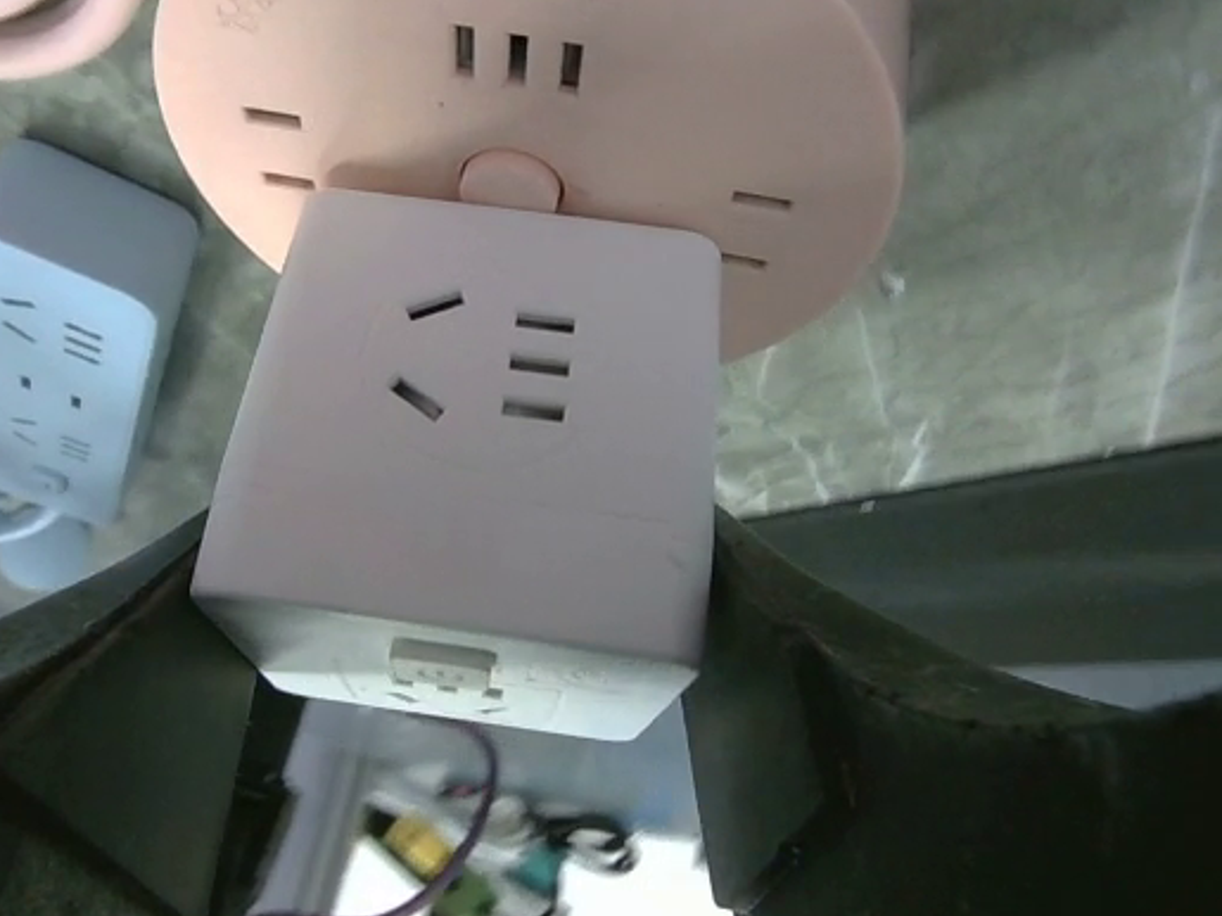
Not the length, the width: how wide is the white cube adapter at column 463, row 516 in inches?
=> ~2.3 inches
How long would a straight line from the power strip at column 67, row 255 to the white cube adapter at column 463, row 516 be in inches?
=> ~4.5 inches
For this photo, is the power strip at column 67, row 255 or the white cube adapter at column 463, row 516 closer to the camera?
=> The white cube adapter
